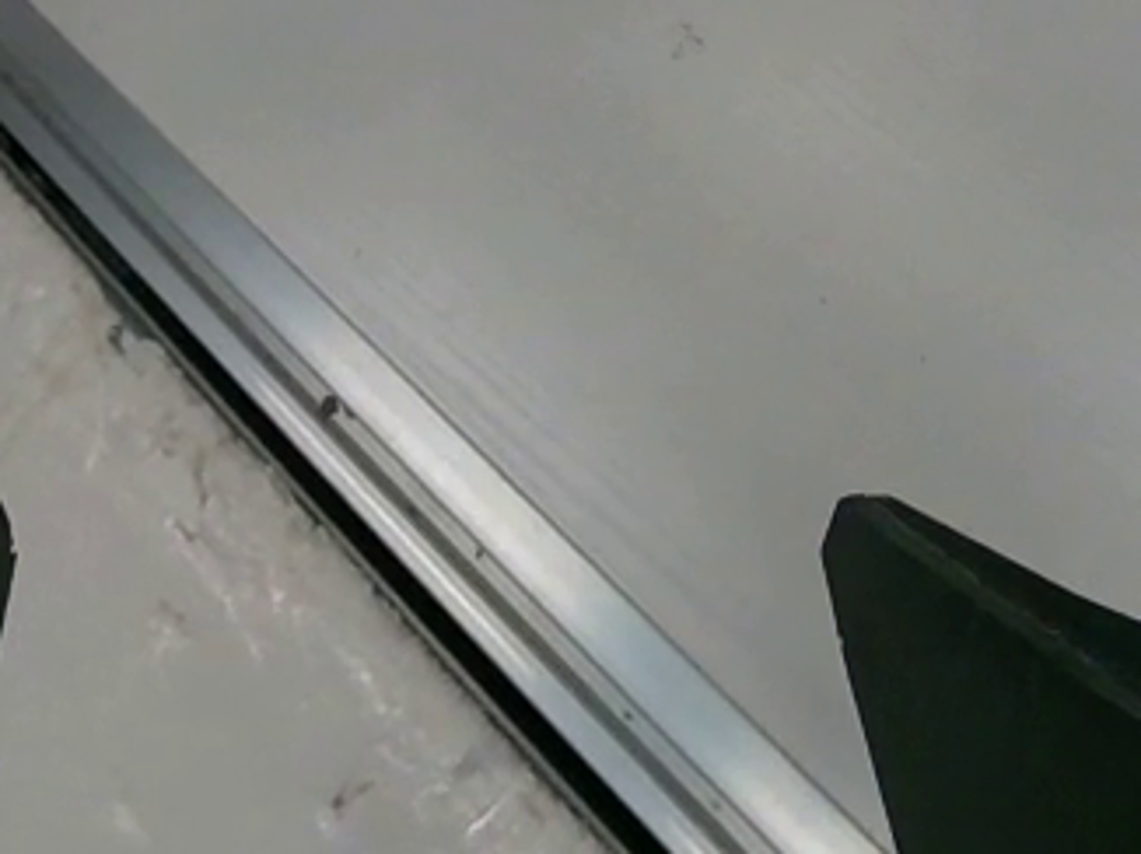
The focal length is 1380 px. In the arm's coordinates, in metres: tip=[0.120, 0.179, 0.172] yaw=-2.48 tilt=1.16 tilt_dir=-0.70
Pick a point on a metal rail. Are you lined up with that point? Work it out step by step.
Metal rail: pixel (754, 834)
Spot straight below the gripper: (787, 585)
Offset right in the picture ~ -0.011 m
Offset up in the picture ~ -0.053 m
Picture right, in the arm's axes = (cos(yaw), sin(yaw)) = (cos(-2.48), sin(-2.48)) = (-0.789, -0.614)
Picture up, in the arm's axes = (-sin(yaw), cos(yaw)) = (0.614, -0.789)
Move = offset right * picture right + offset up * picture up = -0.011 * (-0.789, -0.614) + (-0.053) * (0.614, -0.789) = (-0.024, 0.049) m
Goal = tip + move = (0.120, 0.179) + (-0.024, 0.049) = (0.096, 0.228) m
Distance to move = sqrt((-0.024)**2 + 0.049**2) = 0.055 m
Lined up (within 0.02 m)? 0.055 >= 0.02, so no
